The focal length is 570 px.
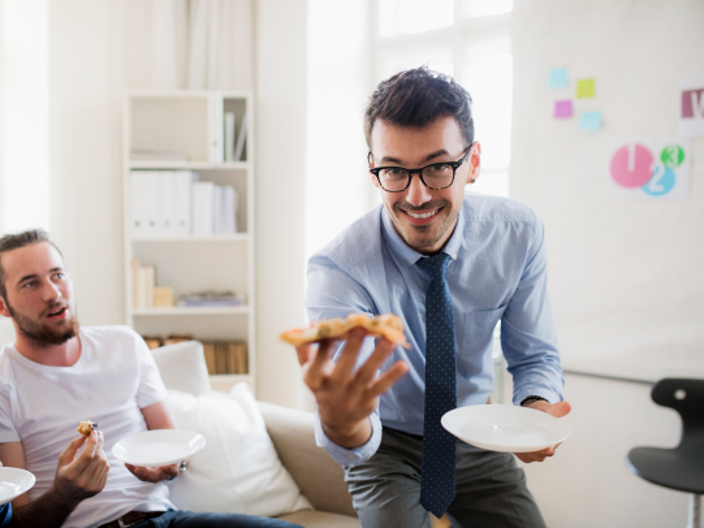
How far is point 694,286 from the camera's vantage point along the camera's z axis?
7.43 feet

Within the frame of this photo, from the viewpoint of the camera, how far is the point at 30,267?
1.67 m

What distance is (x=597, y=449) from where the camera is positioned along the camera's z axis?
2.51 meters

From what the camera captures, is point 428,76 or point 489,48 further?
point 489,48

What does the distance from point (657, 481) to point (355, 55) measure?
2.74 metres

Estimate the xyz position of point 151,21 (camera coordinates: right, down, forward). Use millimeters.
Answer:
(-1217, -1475, 3504)

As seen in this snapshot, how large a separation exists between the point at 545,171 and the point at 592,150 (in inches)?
8.4

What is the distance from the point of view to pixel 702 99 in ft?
7.25

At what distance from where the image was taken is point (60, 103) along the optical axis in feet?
11.2

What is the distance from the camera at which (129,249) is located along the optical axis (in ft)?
10.9

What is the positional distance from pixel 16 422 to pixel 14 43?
9.32ft

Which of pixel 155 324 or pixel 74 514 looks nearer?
pixel 74 514

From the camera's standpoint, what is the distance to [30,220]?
354 cm

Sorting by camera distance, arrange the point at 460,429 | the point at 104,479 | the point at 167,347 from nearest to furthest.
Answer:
the point at 460,429
the point at 104,479
the point at 167,347

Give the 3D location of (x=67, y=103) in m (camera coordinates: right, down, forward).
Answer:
(-1.68, -0.95, 3.42)

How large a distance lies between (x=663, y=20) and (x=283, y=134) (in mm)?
1991

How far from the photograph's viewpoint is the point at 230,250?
11.9 feet

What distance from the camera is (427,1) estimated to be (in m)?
3.36

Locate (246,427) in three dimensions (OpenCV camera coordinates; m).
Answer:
(-0.37, 0.57, 2.00)

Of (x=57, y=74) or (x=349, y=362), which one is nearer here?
(x=349, y=362)

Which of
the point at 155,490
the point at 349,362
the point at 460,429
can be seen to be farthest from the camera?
the point at 155,490

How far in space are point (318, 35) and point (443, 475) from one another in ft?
8.73

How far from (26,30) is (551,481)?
151 inches
